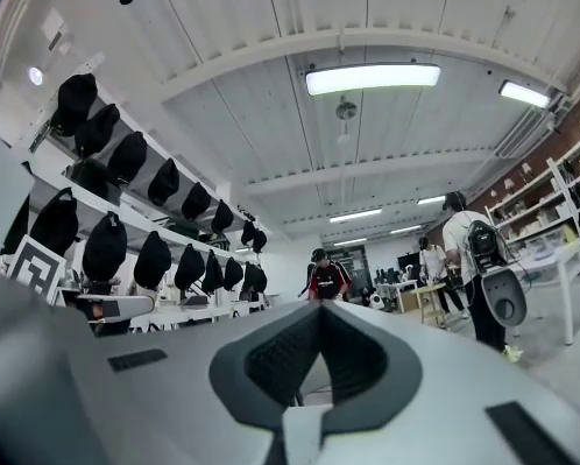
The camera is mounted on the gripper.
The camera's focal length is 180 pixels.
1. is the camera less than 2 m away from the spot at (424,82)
Yes
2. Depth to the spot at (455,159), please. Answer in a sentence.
The camera is separated from the spot at (455,159) by 2.10 m.
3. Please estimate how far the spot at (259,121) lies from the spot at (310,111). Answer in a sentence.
The real-world distance between the spot at (259,121) and the spot at (310,111) is approximately 0.60 m.
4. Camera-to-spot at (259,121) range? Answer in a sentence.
The image puts the spot at (259,121) at a depth of 1.80 m.
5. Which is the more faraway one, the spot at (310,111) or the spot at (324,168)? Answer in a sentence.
Between the spot at (310,111) and the spot at (324,168), the more distant from the lens is the spot at (324,168).
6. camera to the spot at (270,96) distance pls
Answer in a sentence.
The camera sees the spot at (270,96) at a depth of 1.49 m.
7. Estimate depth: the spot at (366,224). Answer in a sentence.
The z-distance from the camera to the spot at (366,224) is 4.39 m.
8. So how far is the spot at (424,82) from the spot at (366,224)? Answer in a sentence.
The spot at (424,82) and the spot at (366,224) are 3.77 m apart.
